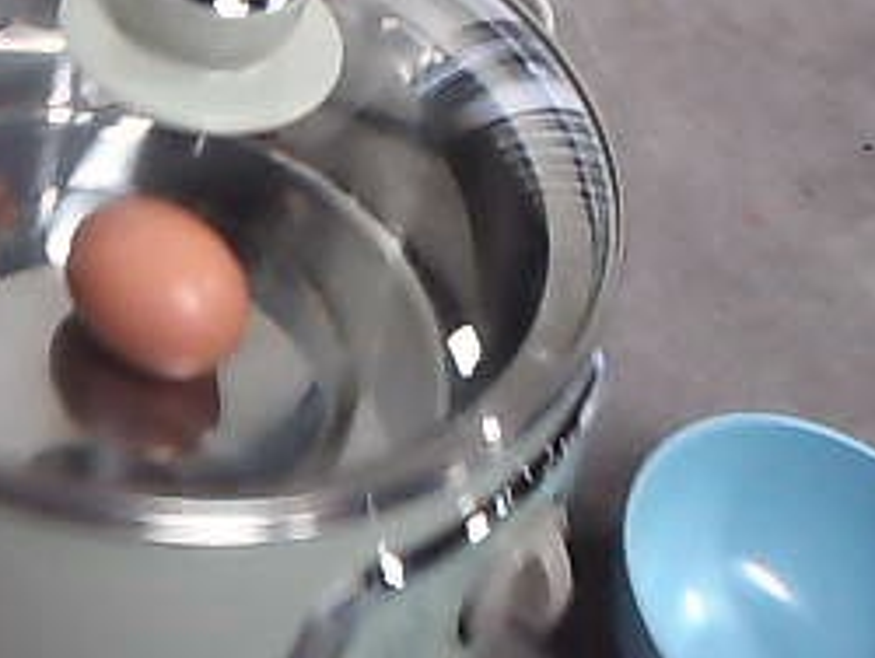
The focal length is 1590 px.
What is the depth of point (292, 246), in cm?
50.9
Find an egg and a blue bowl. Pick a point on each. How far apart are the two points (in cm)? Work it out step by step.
Egg: pixel (162, 292), depth ≈ 47.0 cm
Blue bowl: pixel (813, 624), depth ≈ 48.3 cm
Offset in the image plane ≈ 22.1 cm
Depth offset = 48.3 − 47.0 = 1.3 cm
Total distance = √(offset in the image plane² + depth offset²) = √(22.1² + 1.3²) = 22.1 cm
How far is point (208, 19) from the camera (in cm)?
37.0
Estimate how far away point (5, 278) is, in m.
0.488
